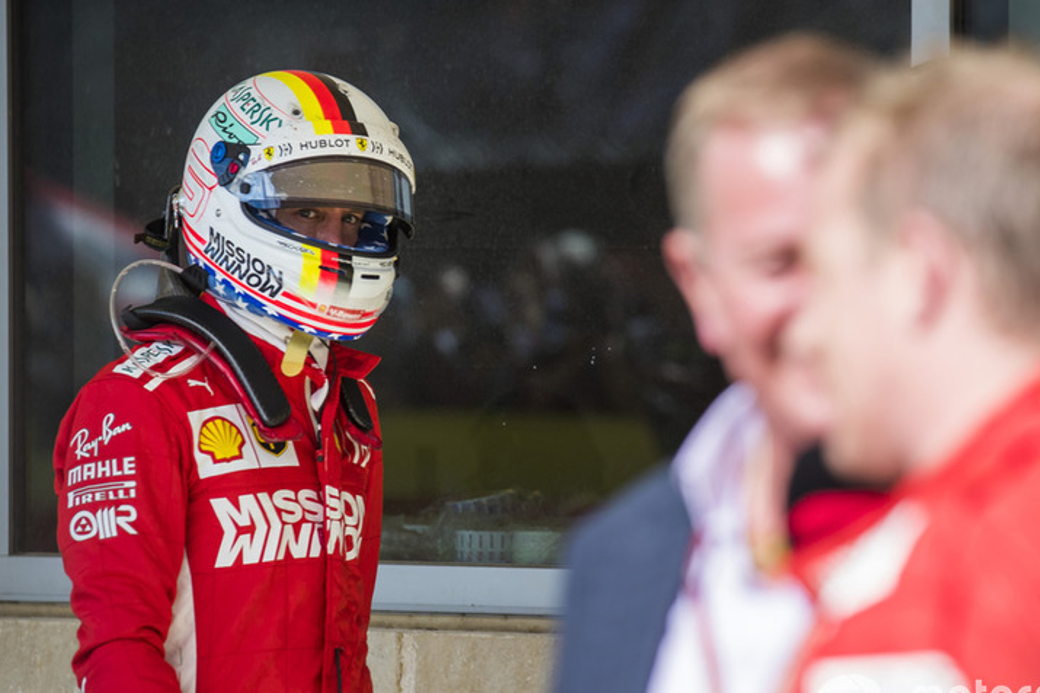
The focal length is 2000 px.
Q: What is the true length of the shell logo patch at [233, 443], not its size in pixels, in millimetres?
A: 105 millimetres
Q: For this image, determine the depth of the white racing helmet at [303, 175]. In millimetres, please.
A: 2019 millimetres
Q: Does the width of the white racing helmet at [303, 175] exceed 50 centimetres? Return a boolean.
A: false
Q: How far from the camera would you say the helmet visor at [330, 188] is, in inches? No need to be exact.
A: 80 inches
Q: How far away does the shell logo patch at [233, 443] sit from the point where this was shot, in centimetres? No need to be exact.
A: 188 centimetres
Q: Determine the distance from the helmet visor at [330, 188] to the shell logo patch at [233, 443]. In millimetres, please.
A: 300 millimetres
